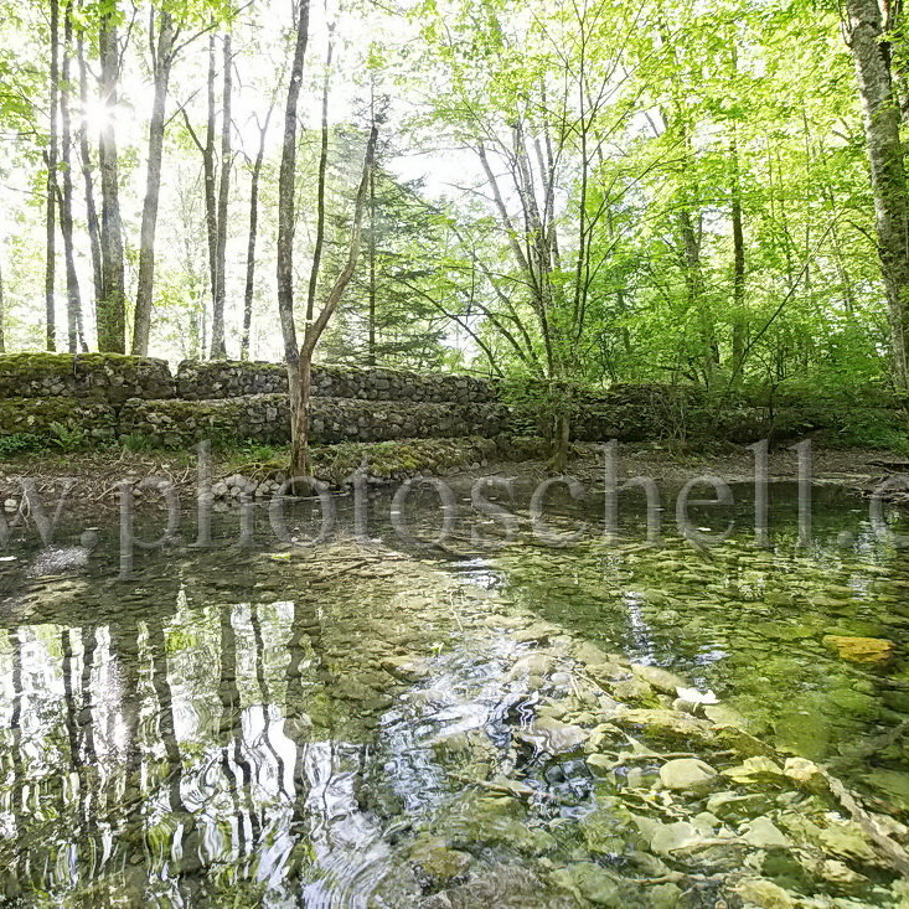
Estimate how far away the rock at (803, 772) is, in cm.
180.2
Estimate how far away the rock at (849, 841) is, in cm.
149.3
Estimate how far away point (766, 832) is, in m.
1.534
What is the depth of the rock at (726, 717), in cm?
218.0
